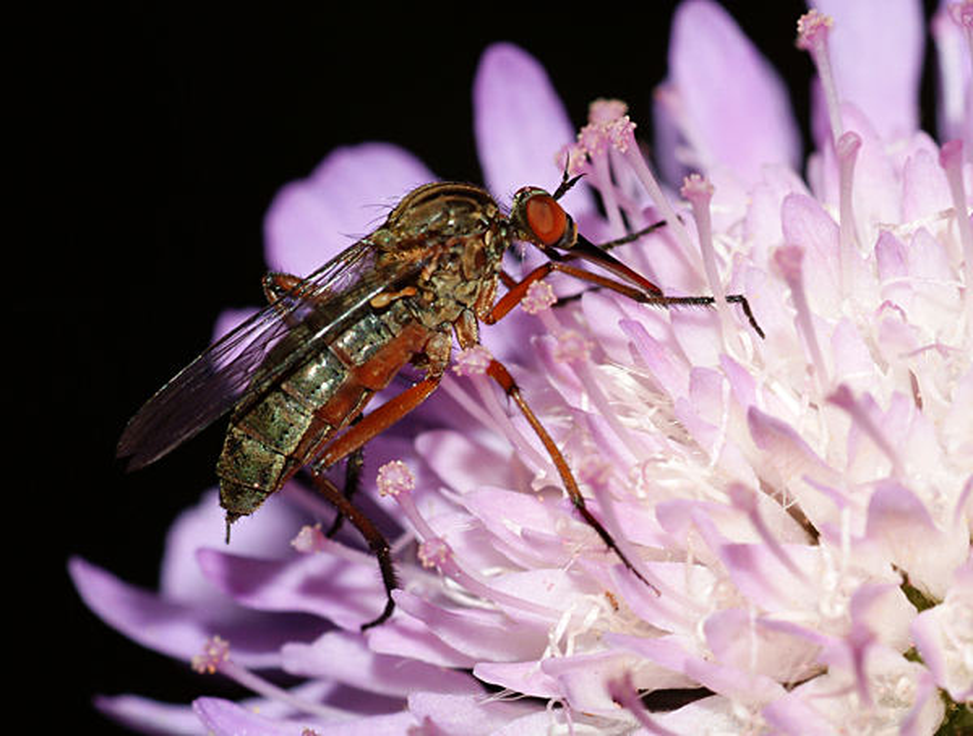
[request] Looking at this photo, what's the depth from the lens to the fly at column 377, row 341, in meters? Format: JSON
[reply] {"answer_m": 0.043}
